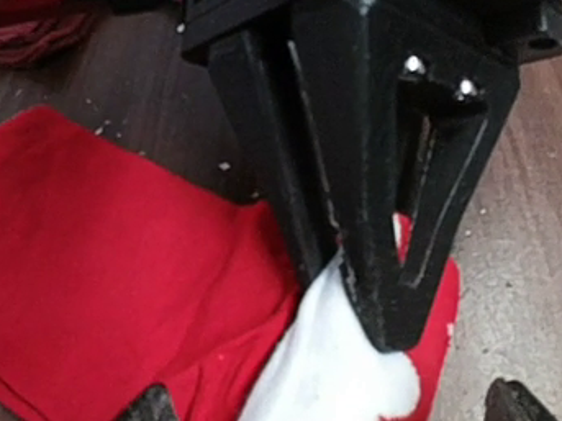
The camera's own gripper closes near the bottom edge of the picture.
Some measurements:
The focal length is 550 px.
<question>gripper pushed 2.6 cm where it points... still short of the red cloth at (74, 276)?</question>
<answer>Yes.</answer>
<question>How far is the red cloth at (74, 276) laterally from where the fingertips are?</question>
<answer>It's 7.5 cm left.</answer>
